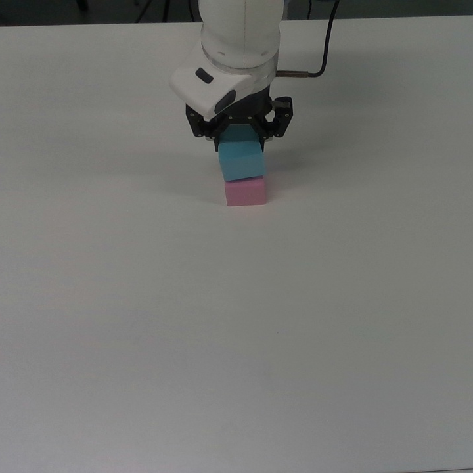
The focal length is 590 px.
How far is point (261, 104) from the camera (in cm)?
72.3
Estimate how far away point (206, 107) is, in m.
0.639
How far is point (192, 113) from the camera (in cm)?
75.5
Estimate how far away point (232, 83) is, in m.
0.640
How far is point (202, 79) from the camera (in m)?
0.643
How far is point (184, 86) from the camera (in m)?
0.643
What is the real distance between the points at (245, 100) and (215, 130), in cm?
10.2
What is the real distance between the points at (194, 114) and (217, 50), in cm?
15.0
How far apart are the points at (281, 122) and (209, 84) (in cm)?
16.6
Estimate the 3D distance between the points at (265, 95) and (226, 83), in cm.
8.6
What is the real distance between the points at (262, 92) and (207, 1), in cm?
15.4
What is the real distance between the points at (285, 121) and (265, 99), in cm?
6.7
